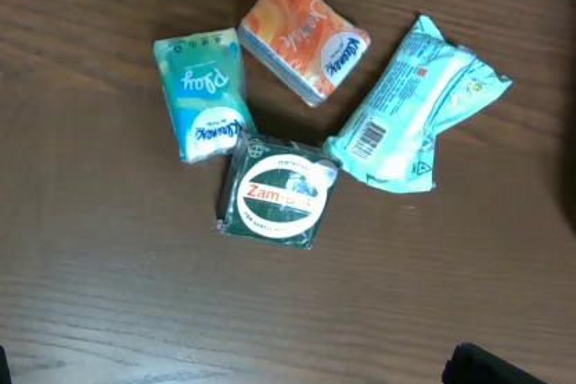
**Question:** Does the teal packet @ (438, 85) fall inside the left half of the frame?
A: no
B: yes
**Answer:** A: no

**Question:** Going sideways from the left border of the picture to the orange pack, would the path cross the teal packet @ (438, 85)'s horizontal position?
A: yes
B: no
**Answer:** B: no

